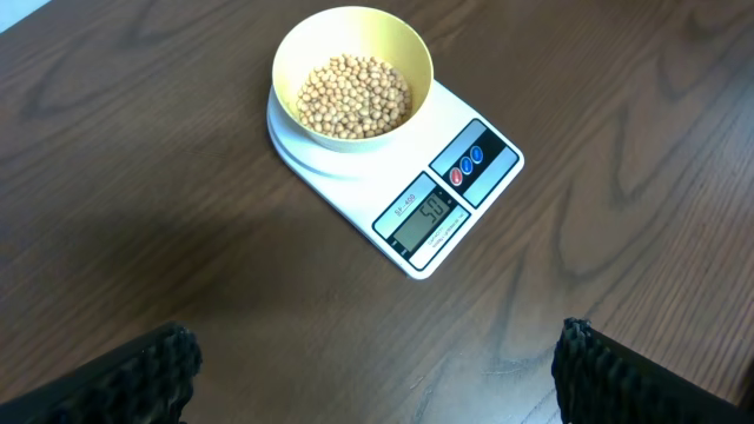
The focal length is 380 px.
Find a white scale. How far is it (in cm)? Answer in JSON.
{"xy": [412, 190], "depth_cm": 32.0}
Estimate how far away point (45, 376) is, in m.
0.281
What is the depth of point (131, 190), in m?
0.332
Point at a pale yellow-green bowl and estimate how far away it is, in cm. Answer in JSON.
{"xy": [359, 31], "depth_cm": 31.5}
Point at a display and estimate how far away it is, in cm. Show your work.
Pixel: (430, 212)
Edges: (402, 243), (441, 201)
Span in pixels = √((441 - 402)² + (243 - 201)²) = 57 px
Actual span ≈ 4.9 cm
Distance from the camera = focal length · actual span / span in pixels = 380 · 4.9 / 57 = 32.7 cm
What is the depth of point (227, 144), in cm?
35.0
